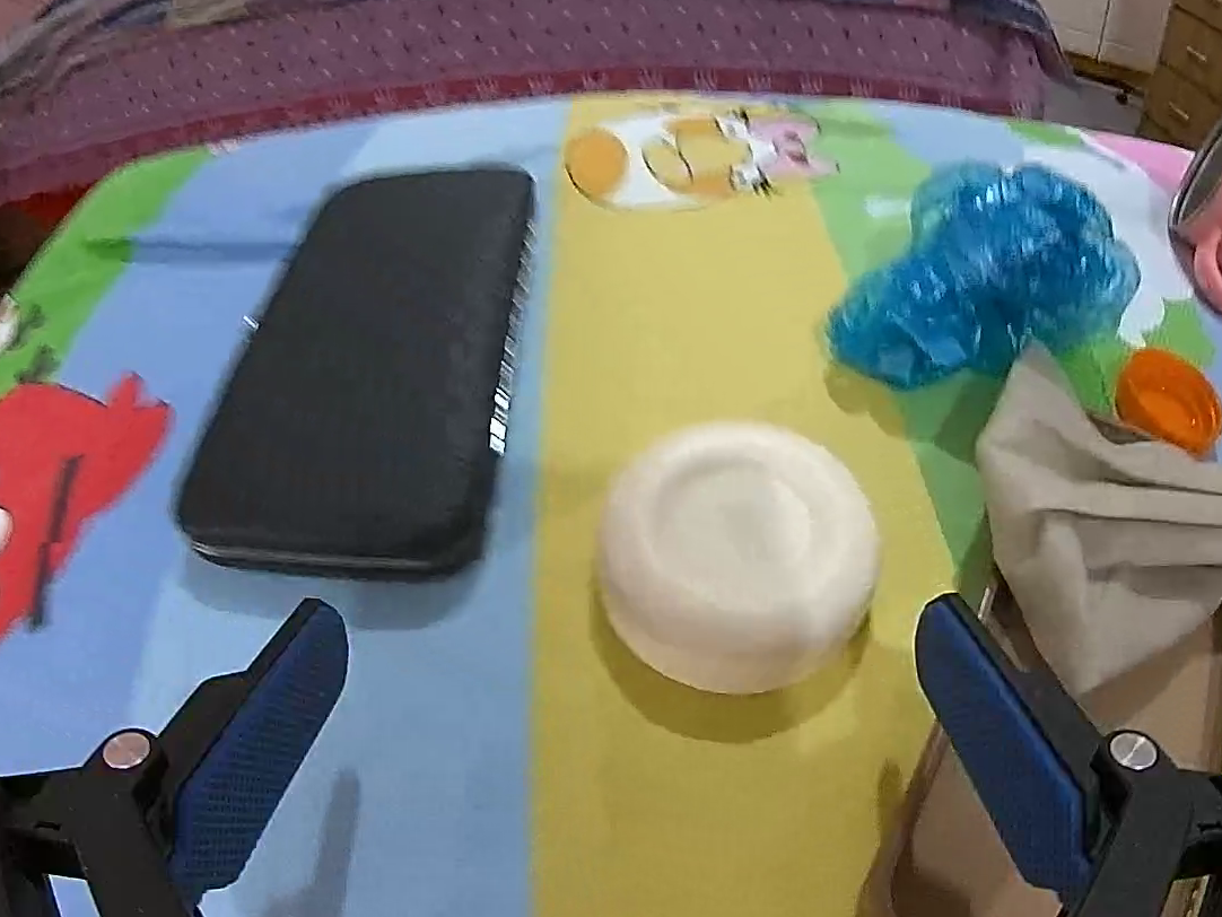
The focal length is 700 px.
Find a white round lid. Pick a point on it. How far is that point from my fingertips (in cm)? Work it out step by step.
Where the fingertips would meet: at (625, 592), depth ~ 13.1 cm
White round lid: at (741, 557), depth ~ 13.1 cm
Forward = object depth - fingertip depth = 13.1 - 13.1 = 0.0 cm
Right of the fingertips ~ 2.2 cm
Down from the fingertips ~ -0.7 cm
Total distance = sqrt(forward**2 + right**2 + down**2) = sqrt(0.0**2 + 2.2**2 + (-0.7)**2) = 2.3 cm
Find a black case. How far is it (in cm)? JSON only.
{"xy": [374, 370], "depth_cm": 17.1}
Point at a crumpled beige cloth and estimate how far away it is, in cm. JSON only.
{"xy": [1108, 529], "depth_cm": 12.2}
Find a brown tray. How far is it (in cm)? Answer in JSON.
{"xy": [979, 859], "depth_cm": 9.8}
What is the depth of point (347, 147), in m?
0.285
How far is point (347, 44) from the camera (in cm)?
83.2
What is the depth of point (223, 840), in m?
0.062
